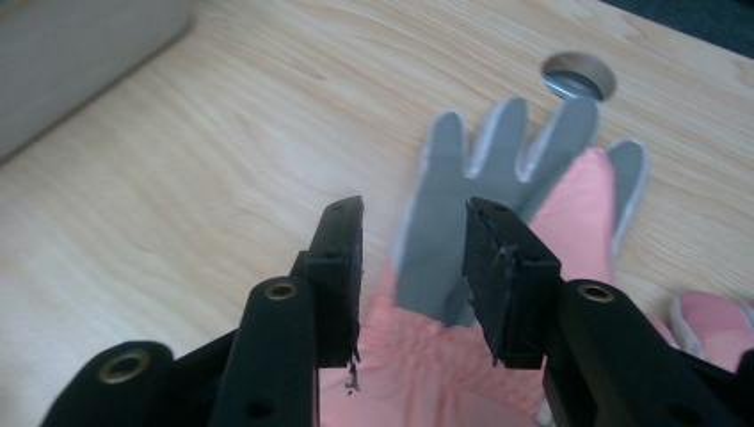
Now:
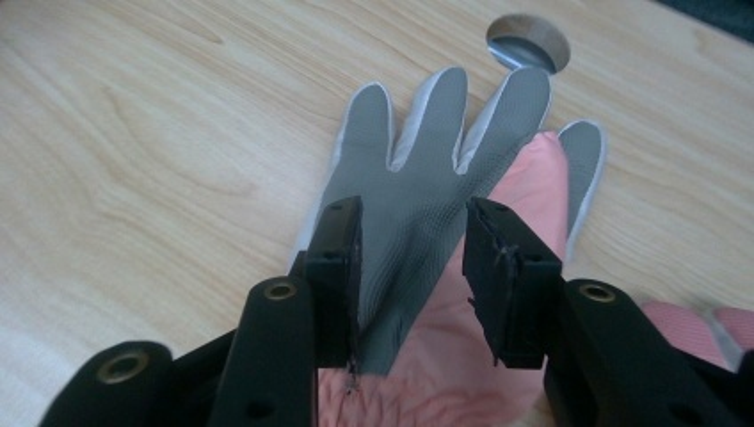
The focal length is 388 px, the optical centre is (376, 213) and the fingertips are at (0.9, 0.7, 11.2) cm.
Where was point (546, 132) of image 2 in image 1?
[595, 147]
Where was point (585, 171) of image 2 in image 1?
[629, 180]
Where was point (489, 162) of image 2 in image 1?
[547, 172]
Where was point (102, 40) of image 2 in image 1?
[233, 78]
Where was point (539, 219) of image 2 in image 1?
[588, 219]
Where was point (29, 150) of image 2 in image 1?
[186, 161]
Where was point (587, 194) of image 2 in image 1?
[631, 200]
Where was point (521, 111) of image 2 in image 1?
[573, 132]
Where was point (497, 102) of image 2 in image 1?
[551, 125]
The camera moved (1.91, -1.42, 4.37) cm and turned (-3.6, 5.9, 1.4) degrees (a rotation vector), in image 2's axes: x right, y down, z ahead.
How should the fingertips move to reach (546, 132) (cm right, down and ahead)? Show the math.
In image 1: (595, 147)
Lens distortion: small
Without the rotation = (595, 147) rotated by (3.6, -5.9, -1.4) degrees = (546, 121)
Parallax in y = 121 − 132 = -11 px
Pixels from centre = 121 − 213 = -92 px
Depth = (focal length × move down − pixels from centre × move ahead) / parallax = (388 × (-1.42) − (-92) × 4.37) / (-11) = (-550.96 − (-402.04)) / (-11) = -148.92 / (-11) = 13.5 cm
Right of the camera = (x − centre x) × depth / focal length = (546 − 376) × 13.5 / 388 = 5.9 cm
Down from the camera = (y − centre y) × depth / focal length = (132 − 213) × 13.5 / 388 = -2.8 cm
Offset = (right, down, depth) − fingertips = (5.9, -2.8, 13.5) − (0.9, 0.7, 11.2) = (5.0, -3.5, 2.3) cm
Would the fingertips close on that exact spot? no
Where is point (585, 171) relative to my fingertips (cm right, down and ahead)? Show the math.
In image 1: (629, 180)
Lens distortion: small
Without the rotation = (629, 180) rotated by (3.6, -5.9, -1.4) degrees = (576, 153)
Parallax in y = 153 − 171 = -18 px
Pixels from centre = 153 − 213 = -60 px
Depth = (focal length × move down − pixels from centre × move ahead) / parallax = (388 × (-1.42) − (-60) × 4.37) / (-18) = (-550.96 − (-262.2)) / (-18) = -288.76 / (-18) = 16.0 cm
Right of the camera = (x − centre x) × depth / focal length = (585 − 376) × 16.0 / 388 = 8.6 cm
Down from the camera = (y − centre y) × depth / focal length = (171 − 213) × 16.0 / 388 = -1.7 cm
Offset = (right, down, depth) − fingertips = (8.6, -1.7, 16.0) − (0.9, 0.7, 11.2) = (7.7, -2.4, 4.8) cm
Would the fingertips close on that exact spot? no
